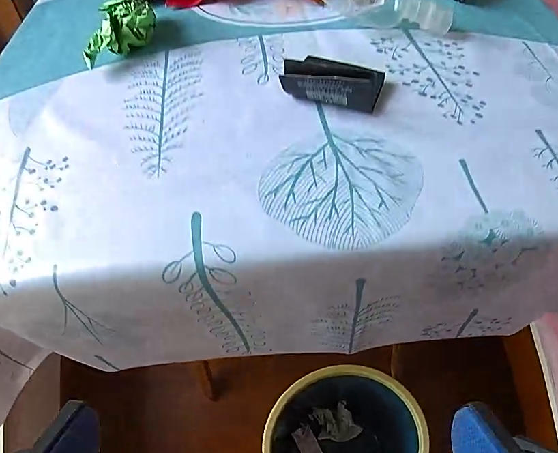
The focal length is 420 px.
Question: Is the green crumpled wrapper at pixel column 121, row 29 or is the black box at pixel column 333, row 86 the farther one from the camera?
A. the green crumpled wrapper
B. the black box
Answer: A. the green crumpled wrapper

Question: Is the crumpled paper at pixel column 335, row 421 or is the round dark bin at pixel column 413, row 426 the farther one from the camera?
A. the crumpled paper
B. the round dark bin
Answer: A. the crumpled paper

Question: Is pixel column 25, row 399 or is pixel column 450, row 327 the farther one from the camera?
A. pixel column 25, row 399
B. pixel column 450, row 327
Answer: A. pixel column 25, row 399

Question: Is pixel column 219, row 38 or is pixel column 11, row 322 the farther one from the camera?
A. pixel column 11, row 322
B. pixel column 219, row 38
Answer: B. pixel column 219, row 38

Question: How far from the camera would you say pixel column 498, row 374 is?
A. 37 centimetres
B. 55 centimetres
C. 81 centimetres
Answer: C. 81 centimetres

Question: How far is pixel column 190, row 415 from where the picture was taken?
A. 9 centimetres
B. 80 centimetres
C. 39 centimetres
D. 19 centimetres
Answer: B. 80 centimetres

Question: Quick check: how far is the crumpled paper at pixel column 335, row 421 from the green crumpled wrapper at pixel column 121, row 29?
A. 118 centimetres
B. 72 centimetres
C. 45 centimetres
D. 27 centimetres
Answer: B. 72 centimetres

